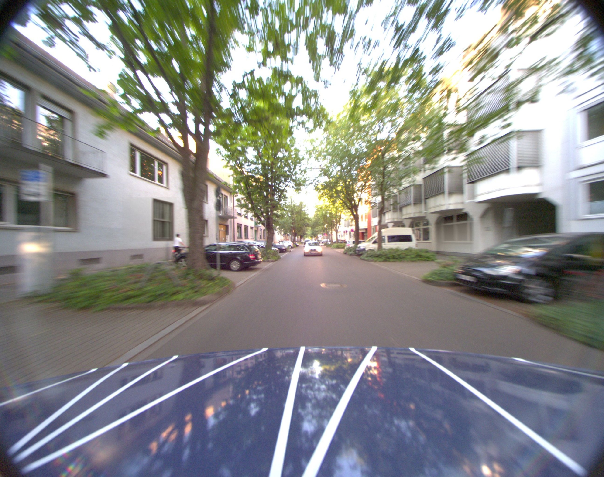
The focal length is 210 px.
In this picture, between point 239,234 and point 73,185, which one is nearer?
point 73,185

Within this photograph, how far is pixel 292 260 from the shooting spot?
16.5 metres

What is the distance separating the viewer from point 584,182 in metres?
8.21

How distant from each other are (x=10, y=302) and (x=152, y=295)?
3.80m

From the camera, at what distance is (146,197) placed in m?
12.1

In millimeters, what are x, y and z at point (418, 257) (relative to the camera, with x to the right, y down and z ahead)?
(7314, 1032, 13488)

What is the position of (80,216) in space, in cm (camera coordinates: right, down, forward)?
(-899, -98, 855)

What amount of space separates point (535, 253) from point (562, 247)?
1.52 metres

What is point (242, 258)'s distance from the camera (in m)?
10.6

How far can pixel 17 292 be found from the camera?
608 cm

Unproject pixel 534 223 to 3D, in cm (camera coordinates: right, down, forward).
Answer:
(1360, -102, 1247)

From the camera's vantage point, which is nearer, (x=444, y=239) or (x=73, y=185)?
(x=73, y=185)

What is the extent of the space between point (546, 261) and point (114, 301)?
9.63 metres

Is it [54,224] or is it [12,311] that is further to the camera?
[54,224]

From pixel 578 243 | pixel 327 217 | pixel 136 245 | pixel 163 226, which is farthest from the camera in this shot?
pixel 327 217

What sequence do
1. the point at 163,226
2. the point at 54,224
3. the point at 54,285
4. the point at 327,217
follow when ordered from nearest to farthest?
the point at 54,285, the point at 54,224, the point at 163,226, the point at 327,217

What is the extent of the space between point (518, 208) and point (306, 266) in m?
12.9

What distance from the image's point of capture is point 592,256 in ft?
15.7

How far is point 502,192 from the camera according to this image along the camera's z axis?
34.1 feet

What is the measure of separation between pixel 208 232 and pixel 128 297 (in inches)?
619

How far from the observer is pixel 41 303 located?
183 inches

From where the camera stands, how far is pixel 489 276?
17.0ft

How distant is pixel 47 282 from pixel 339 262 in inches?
516
